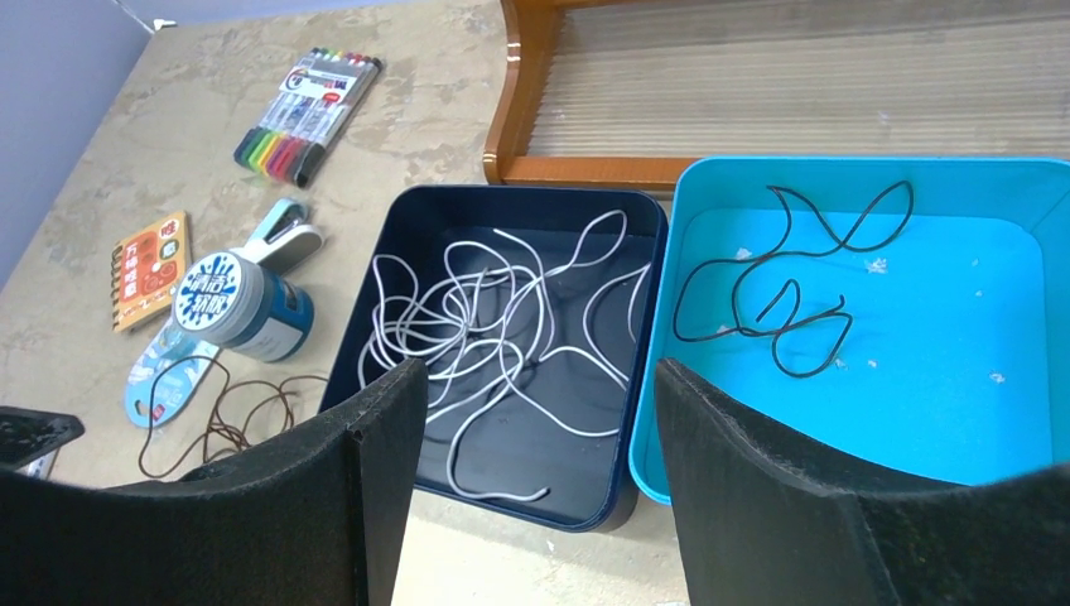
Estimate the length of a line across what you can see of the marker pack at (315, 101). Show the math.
Physical span ≈ 14.1 cm
Edges: (266, 174), (347, 54)
Span in the image = √((347 - 266)² + (174 - 54)²) = 145 px
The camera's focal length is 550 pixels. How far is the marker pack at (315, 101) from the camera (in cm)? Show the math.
Depth = focal length × physical span / span in the image = 550 × 14.1 / 145 = 53.5 cm
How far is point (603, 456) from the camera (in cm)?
31.6
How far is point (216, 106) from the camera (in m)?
0.582
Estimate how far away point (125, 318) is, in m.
0.485
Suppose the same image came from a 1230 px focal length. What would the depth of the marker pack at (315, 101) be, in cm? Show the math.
Depth = focal length × physical span / span in the image = 1230 × 14.1 / 145 = 119.6 cm
